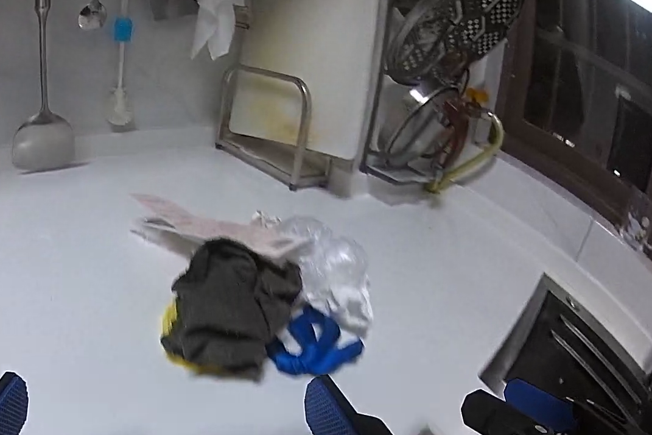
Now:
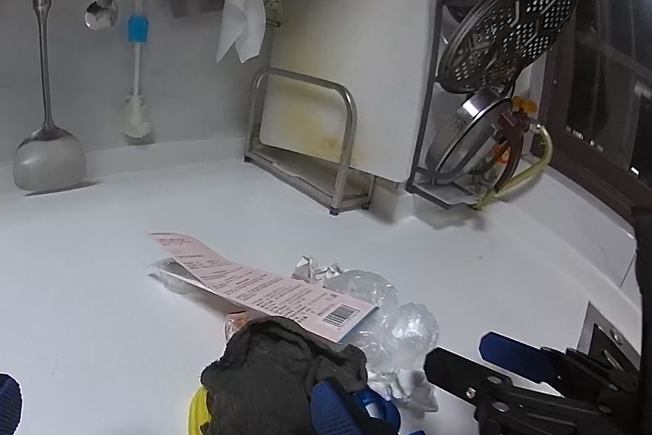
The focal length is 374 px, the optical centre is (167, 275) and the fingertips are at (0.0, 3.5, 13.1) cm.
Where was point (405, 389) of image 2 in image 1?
[340, 303]
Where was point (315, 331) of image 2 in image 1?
[259, 251]
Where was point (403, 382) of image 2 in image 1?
[339, 298]
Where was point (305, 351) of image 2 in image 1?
[250, 262]
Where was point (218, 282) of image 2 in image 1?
[186, 228]
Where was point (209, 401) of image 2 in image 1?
[177, 303]
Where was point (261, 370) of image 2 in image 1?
[217, 277]
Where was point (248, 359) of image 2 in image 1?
[207, 270]
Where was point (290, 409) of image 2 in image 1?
[241, 302]
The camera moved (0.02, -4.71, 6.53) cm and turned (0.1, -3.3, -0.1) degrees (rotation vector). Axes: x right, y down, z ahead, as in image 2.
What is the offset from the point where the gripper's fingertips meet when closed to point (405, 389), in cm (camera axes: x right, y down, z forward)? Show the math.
In image 1: (340, 303)
Lens distortion: too large to triangulate
Depth by eye ≈ 18.2 cm
Right of the camera ≈ 14.1 cm
Down from the camera ≈ 6.8 cm
From the fingertips = (right, down, depth) - fingertips = (14.1, 6.8, 18.2) - (0.0, 3.5, 13.1) = (14.1, 3.3, 5.1) cm
Between the fingers? no
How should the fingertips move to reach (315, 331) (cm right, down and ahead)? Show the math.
In image 1: (259, 251)
Lens distortion: small
Corrected for the turn = (259, 251) rotated by (-0.1, 3.3, 0.1) degrees = (282, 251)
Shift in y = 251 - 331 = -80 px
Pixels from centre = 251 - 275 = -24 px
Depth = (focal length * move down - pixels from centre * move ahead) / shift = (374 * (-4.71) - (-24) * 6.53) / (-80) = (-1761.54 - (-156.72)) / (-80) = -1604.82 / (-80) = 20.1 cm
Right of the camera ≈ 8.4 cm
Down from the camera ≈ 3.2 cm
From the fingertips = (right, down, depth) - fingertips = (8.4, 3.2, 20.1) - (0.0, 3.5, 13.1) = (8.4, -0.3, 7.0) cm
Between the fingers? no
